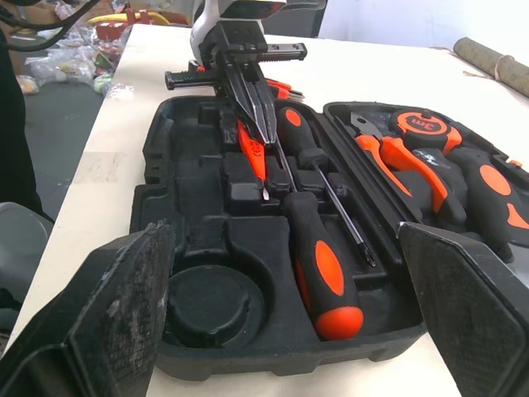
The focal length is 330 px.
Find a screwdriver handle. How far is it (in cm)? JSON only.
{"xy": [327, 289], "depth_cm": 15.2}
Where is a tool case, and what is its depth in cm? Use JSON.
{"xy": [237, 318], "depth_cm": 14.4}
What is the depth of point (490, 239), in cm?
20.6
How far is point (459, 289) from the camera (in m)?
0.07
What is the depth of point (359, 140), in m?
0.28
